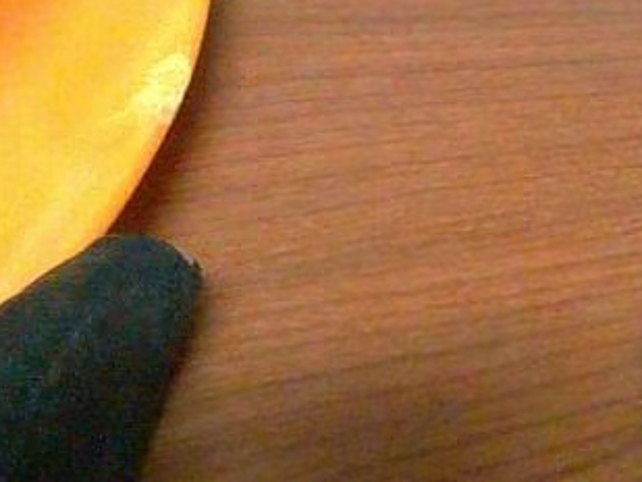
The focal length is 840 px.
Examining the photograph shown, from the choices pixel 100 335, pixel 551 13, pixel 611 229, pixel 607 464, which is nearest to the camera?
pixel 100 335

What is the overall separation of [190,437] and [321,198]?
0.133ft

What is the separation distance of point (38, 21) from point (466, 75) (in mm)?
71

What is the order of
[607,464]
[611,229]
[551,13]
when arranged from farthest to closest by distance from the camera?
1. [551,13]
2. [611,229]
3. [607,464]

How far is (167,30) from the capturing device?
0.121 m

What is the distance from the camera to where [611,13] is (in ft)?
0.550

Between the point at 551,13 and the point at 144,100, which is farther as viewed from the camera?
the point at 551,13

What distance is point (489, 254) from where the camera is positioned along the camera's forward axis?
12.1cm

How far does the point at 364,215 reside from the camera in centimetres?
12.3

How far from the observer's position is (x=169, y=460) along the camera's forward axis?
3.84 inches

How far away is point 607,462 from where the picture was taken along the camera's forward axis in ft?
0.337

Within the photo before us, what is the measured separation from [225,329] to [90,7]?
0.184 feet

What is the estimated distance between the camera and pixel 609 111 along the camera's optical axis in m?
0.146

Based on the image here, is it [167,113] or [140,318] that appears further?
[167,113]

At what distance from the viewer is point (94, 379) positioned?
7.7cm

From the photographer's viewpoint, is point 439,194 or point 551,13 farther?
point 551,13

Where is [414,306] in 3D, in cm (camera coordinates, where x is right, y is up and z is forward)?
(1.3, -0.9, 11.3)

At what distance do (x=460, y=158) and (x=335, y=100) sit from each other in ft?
0.075

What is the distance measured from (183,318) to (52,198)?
27mm

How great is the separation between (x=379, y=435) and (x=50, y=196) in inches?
1.99

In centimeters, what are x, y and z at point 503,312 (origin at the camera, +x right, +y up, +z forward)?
(2.5, -1.0, 11.4)

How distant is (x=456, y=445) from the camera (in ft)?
0.334

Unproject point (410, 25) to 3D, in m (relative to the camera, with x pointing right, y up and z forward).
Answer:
(0.017, 0.040, 0.154)
